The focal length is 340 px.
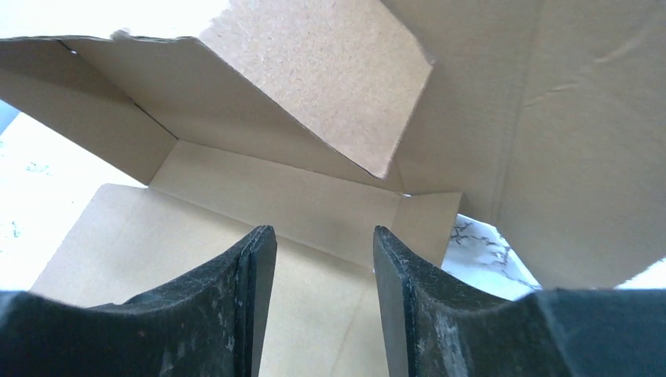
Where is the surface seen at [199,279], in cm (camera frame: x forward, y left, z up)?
(8.7, 3.5, -2.3)

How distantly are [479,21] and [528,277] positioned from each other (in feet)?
0.544

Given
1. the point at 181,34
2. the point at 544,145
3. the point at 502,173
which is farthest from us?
the point at 502,173

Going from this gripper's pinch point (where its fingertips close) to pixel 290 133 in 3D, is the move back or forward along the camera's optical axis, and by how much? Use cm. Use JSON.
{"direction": "forward", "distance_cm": 8.8}

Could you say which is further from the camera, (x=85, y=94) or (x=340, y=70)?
(x=85, y=94)

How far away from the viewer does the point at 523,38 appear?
99 millimetres

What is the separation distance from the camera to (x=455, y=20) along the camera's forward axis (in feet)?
0.341

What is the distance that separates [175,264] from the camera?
0.294 m

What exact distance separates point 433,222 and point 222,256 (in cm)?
14.9

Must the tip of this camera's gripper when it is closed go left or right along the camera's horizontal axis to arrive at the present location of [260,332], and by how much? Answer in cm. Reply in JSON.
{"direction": "left", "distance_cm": 2.1}

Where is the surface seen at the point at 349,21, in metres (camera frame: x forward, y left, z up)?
(0.100, -0.004, 0.050)

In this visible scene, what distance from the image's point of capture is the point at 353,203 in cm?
26.6

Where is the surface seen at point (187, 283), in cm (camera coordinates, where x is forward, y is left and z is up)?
(8.4, 3.7, -2.3)

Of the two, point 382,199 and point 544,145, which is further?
point 382,199

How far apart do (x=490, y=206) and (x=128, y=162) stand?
0.316 metres

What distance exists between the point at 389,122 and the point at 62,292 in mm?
370

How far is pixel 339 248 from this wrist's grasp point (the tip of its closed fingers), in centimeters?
10.7

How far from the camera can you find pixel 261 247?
0.119 metres

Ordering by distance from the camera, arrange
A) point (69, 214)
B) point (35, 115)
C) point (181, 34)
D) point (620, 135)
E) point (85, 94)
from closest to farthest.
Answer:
point (181, 34) → point (620, 135) → point (35, 115) → point (85, 94) → point (69, 214)

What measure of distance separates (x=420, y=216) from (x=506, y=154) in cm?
9.2

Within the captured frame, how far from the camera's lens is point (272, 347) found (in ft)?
0.774

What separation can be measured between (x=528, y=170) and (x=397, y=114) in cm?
7.6

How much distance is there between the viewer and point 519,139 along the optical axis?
0.134 m

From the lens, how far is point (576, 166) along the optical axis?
0.123 metres

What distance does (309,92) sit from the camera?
8.9 cm

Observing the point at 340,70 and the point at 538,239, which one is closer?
the point at 340,70

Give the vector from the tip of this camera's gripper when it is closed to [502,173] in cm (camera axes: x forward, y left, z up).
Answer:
(1.3, -8.5, 2.7)
